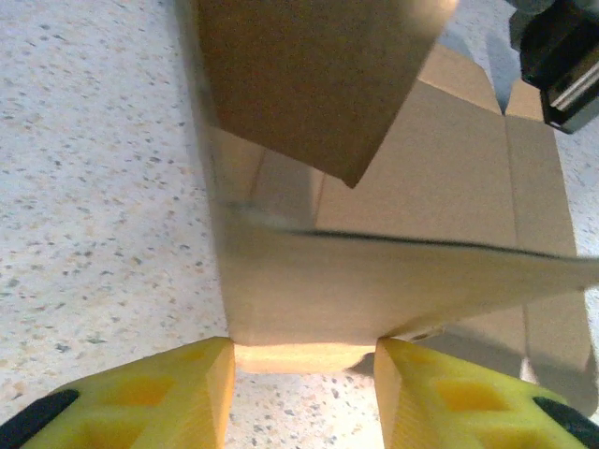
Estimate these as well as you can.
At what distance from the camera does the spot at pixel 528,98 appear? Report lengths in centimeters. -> Around 30.9 cm.
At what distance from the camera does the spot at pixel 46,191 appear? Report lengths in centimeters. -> Around 16.8 cm.
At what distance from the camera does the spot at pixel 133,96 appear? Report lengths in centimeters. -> Around 20.4 cm.
